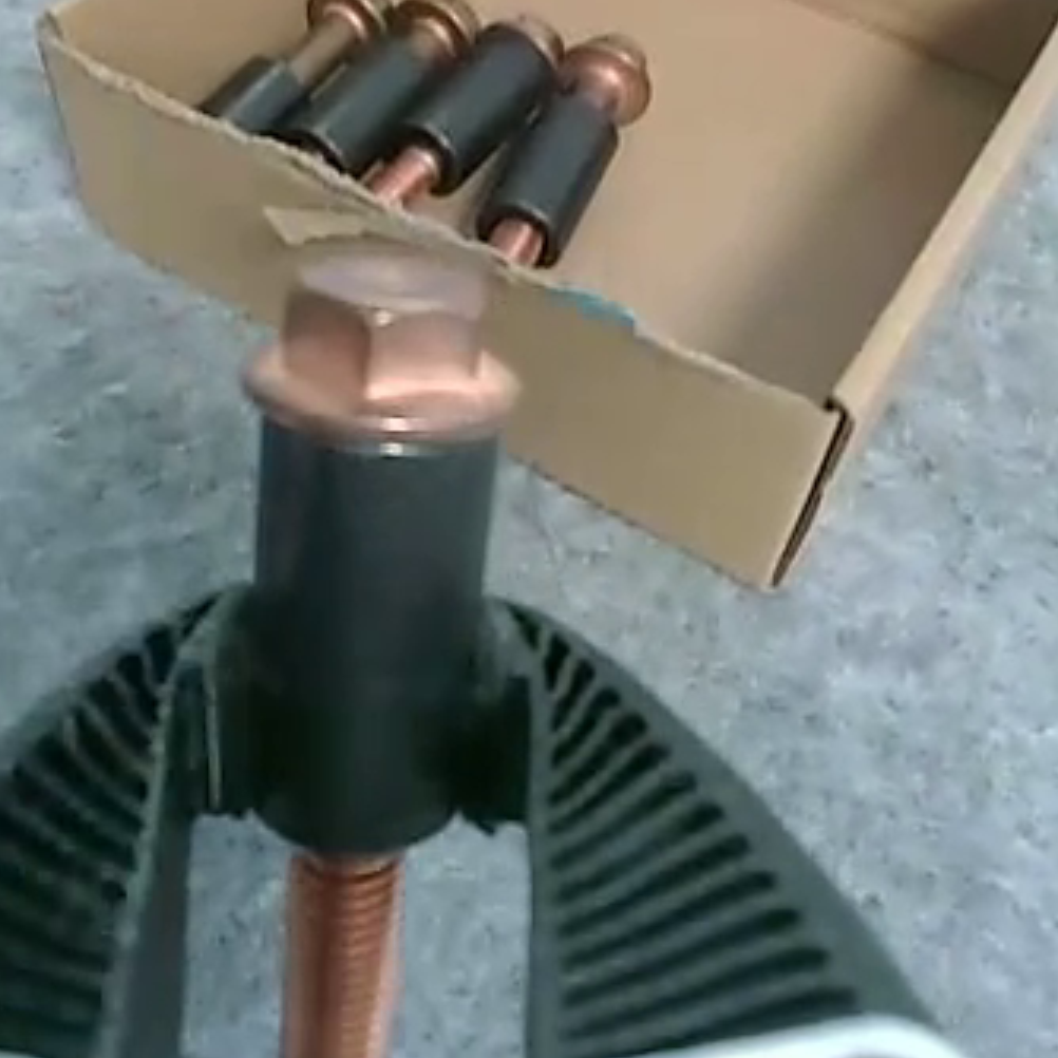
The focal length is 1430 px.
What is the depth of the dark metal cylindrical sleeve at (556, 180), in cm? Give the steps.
Physical size ≈ 1.9 cm
Edges: (507, 156), (592, 198)
Size in the image = √((592 - 507)² + (198 - 156)²) = 95 px
Distance = focal length × physical size / size in the image = 1430 × 1.9 / 95 = 28.6 cm
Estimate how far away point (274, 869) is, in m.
0.207
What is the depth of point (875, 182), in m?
0.301
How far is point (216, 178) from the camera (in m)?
0.246
